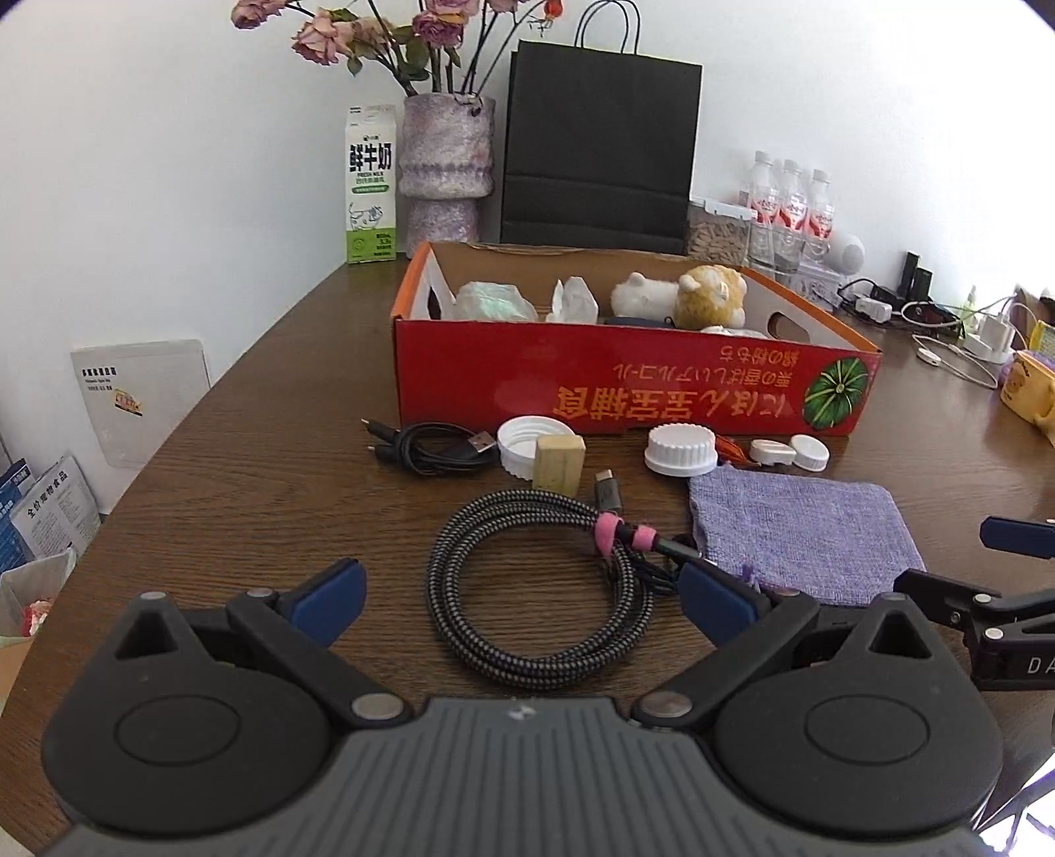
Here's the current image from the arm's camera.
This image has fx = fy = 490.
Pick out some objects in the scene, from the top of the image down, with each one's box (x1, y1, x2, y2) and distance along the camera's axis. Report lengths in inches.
1. black paper bag: [501, 42, 702, 254], 22.2 in
2. stone flower vase: [399, 93, 495, 256], 21.6 in
3. milk carton: [346, 105, 396, 263], 21.8 in
4. clear plastic bottle: [748, 150, 779, 268], 25.6 in
5. clear plastic bottle: [773, 159, 808, 272], 26.2 in
6. clear plastic bottle: [804, 169, 835, 262], 26.3 in
7. red cardboard box: [391, 243, 882, 435], 11.1 in
8. plush toy: [673, 265, 746, 330], 13.8 in
9. plush toy: [611, 272, 678, 322], 16.5 in
10. white plastic bottle cap: [497, 416, 575, 481], 10.2 in
11. black USB cable: [362, 419, 498, 477], 9.7 in
12. white plastic bottle cap: [645, 424, 718, 477], 9.8 in
13. white plastic bottle cap: [790, 434, 830, 472], 10.8 in
14. small wooden block: [533, 435, 586, 498], 9.1 in
15. white plastic bottle cap: [749, 439, 797, 466], 10.5 in
16. purple cloth: [690, 466, 926, 606], 8.5 in
17. coiled black braided cable: [426, 489, 653, 692], 8.3 in

